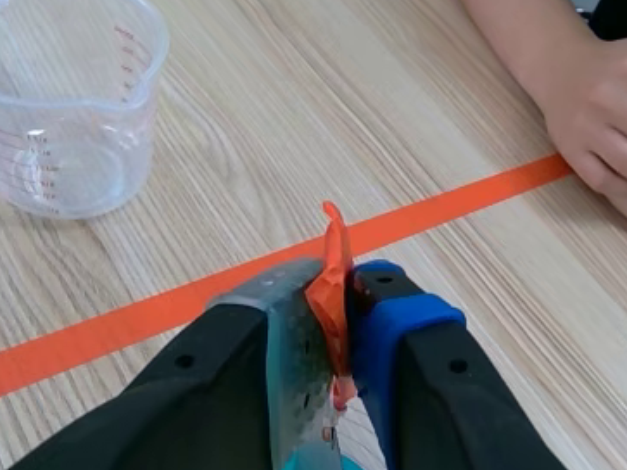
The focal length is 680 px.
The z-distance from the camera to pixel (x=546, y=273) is 38.9 cm.
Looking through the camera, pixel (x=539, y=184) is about 44.0 cm away.
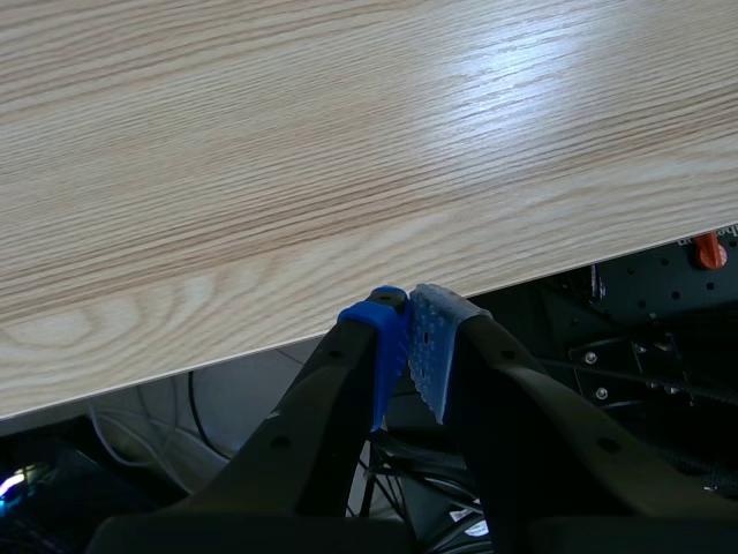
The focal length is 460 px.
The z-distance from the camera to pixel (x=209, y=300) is 17.9 cm.
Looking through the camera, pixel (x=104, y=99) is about 19.0 cm away.
